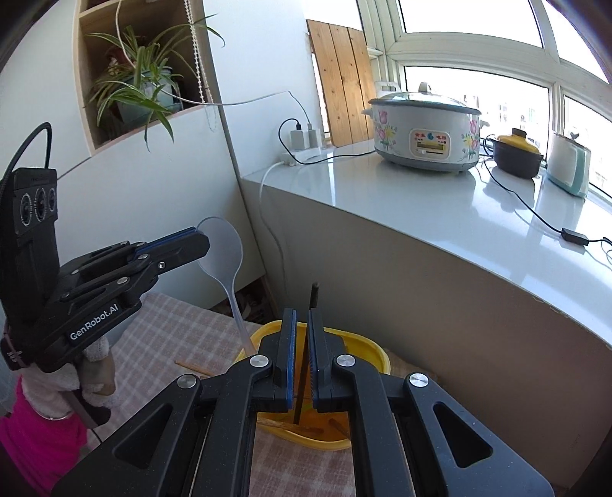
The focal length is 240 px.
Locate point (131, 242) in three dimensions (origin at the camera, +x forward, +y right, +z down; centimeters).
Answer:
(43.1, -38.4, -2.7)

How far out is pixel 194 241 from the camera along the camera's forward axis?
0.146 metres

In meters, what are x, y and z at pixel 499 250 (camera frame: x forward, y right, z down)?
(0.203, 0.230, -0.005)

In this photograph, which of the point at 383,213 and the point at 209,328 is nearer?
the point at 383,213

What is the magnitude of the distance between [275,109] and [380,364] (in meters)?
0.587

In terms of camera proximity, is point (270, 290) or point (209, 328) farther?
point (270, 290)

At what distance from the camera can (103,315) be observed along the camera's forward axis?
0.081 metres

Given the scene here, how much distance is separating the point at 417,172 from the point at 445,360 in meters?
0.358

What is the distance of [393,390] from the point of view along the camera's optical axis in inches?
2.47

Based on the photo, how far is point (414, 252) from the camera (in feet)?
0.839

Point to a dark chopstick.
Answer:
(313, 296)

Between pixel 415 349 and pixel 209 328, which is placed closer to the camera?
pixel 415 349

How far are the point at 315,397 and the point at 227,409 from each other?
2.9 cm

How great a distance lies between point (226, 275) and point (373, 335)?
331mm

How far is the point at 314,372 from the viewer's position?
7.3 centimetres

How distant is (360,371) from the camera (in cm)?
7.1

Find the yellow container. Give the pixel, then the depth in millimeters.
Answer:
[367,344], 207 millimeters

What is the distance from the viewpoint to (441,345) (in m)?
0.272

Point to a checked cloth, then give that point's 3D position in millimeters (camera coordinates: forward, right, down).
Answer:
(161,337), at (405, -292, 172)

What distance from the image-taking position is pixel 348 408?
6.5 centimetres
